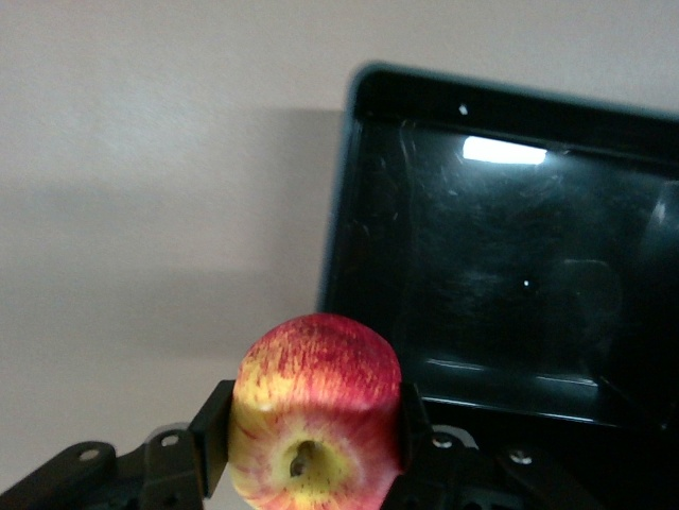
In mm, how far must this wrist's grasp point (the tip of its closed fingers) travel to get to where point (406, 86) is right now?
169

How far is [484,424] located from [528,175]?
0.199 m

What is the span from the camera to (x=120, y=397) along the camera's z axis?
0.349 m

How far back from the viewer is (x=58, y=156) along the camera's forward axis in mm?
305

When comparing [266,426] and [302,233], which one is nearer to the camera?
[266,426]

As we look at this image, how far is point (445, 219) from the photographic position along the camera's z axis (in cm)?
31.0

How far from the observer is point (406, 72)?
7.68 inches

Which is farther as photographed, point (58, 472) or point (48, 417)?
point (48, 417)

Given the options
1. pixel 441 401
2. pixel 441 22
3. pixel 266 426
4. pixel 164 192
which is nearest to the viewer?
pixel 266 426

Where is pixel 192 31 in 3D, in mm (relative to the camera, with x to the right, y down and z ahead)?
(-105, -160, 285)

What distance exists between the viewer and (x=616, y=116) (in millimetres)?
205

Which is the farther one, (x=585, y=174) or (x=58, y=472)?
(x=585, y=174)

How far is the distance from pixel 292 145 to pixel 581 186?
0.710ft

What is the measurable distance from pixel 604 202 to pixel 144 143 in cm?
34.4

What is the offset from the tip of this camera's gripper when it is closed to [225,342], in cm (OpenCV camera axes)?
(-8.6, 0.6, 17.2)

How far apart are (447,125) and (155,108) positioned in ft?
0.693

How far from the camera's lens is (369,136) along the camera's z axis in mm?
297

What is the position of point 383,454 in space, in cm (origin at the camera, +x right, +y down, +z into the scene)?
(1.3, 6.2, 13.2)

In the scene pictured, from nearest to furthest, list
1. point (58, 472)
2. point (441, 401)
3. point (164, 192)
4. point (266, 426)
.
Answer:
point (58, 472) → point (266, 426) → point (164, 192) → point (441, 401)

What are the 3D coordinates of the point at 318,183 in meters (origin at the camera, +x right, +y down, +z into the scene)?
(-0.018, -0.057, 0.308)

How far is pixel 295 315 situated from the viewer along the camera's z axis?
33.1cm

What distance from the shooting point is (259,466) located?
0.131 meters

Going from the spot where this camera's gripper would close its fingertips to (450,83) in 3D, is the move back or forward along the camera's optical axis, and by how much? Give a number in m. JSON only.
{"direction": "forward", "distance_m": 0.034}

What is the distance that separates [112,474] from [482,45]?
316mm

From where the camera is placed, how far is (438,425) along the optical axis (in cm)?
32.6

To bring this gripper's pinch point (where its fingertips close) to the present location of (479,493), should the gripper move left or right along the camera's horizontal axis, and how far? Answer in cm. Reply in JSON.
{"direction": "right", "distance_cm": 4.5}

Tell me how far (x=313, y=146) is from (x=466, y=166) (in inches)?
4.45
